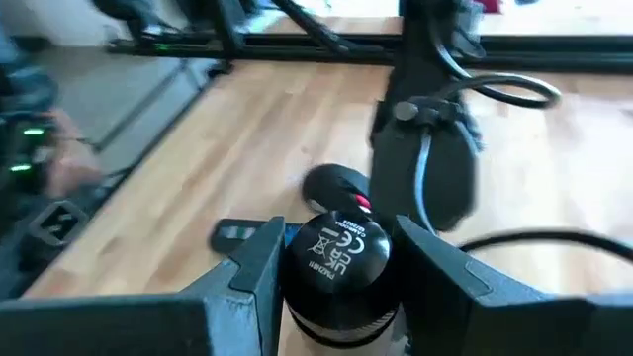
the mouse at (x=337, y=186) camera depth:
0.354 m
farther of the spot at pixel (x=592, y=197) and the spot at pixel (x=441, y=171):
the spot at pixel (x=592, y=197)
the spot at pixel (x=483, y=63) distance from lens:
0.491 m
depth excess of the spot at pixel (x=294, y=62) over the spot at pixel (x=628, y=209):
0.295 m
the spot at pixel (x=337, y=127) camera range:
0.444 m
the spot at pixel (x=488, y=165) depth from viewpoint:
0.358 m
